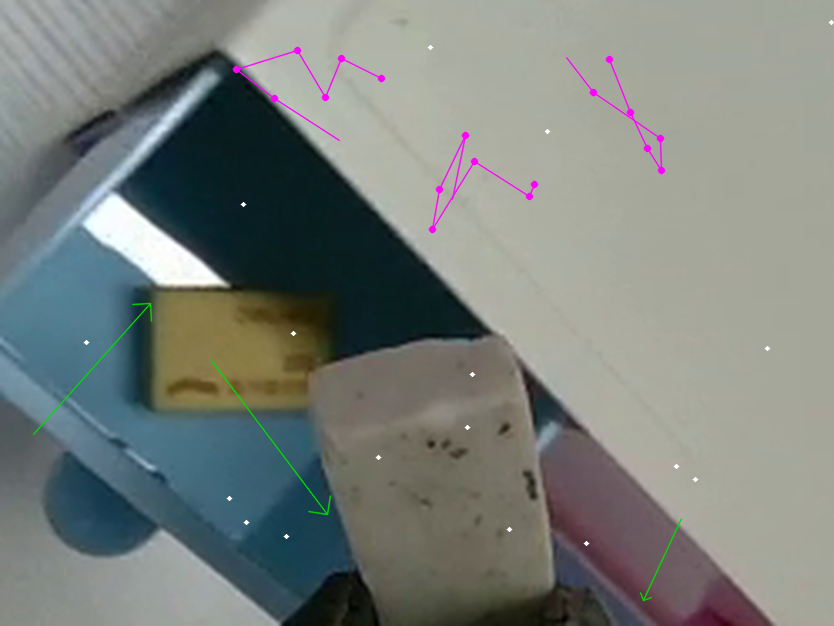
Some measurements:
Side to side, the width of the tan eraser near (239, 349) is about 22 mm.
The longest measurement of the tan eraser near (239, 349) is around 33 mm.
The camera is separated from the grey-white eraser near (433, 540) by 136 mm.
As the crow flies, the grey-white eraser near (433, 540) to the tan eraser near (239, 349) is 110 mm.
